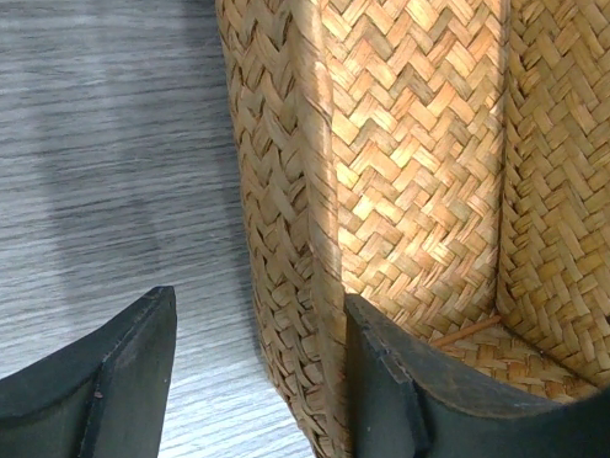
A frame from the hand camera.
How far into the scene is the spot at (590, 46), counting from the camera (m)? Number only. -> 0.158
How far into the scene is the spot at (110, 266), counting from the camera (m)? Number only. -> 0.148
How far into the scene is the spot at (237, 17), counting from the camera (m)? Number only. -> 0.126
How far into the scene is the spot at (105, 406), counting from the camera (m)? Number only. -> 0.079
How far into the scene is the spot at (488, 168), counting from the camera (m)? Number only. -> 0.195
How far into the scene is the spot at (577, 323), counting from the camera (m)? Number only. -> 0.181
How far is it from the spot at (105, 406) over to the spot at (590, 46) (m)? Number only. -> 0.158
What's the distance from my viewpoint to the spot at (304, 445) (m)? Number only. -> 0.200
